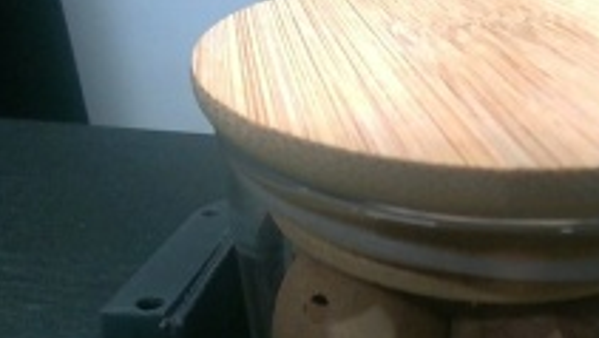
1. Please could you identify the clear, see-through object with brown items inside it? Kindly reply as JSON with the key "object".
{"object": "jar"}
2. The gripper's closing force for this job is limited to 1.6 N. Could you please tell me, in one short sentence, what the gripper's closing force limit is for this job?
The closing force limit is 1.6 N.
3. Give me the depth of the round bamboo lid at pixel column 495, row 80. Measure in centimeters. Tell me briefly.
I'd say 6.3 cm.
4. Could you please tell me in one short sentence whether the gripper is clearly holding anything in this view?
No, nothing is clearly being held by a gripper in this view.
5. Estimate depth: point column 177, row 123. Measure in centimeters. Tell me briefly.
It's roughly 175.7 cm from the lens.
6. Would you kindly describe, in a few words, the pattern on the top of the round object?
Streaky, straight wood grain
